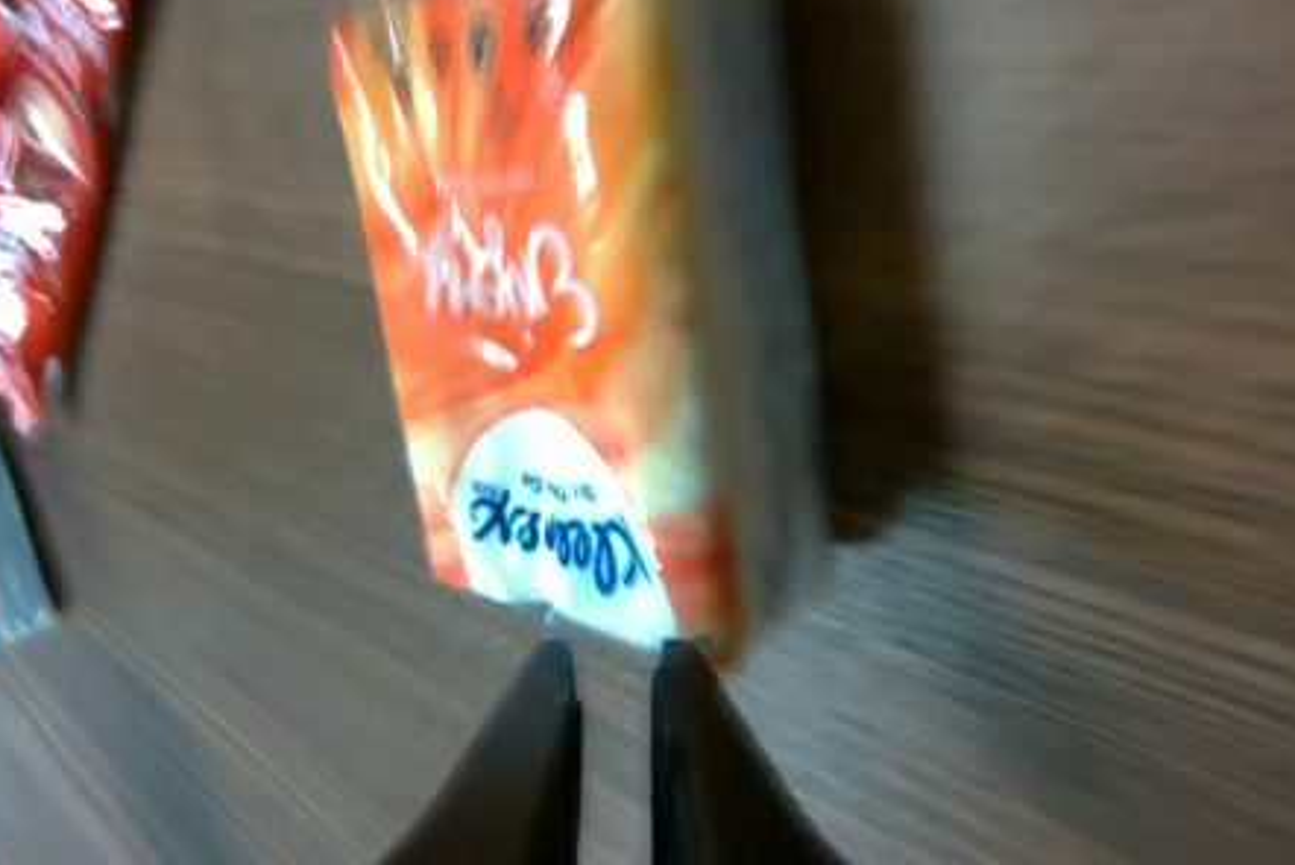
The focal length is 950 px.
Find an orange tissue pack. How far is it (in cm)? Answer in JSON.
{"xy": [555, 77], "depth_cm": 8.8}
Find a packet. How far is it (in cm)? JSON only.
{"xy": [42, 215], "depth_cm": 22.1}
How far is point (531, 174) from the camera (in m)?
0.092
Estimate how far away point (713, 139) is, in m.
0.092
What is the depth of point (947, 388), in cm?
10.1
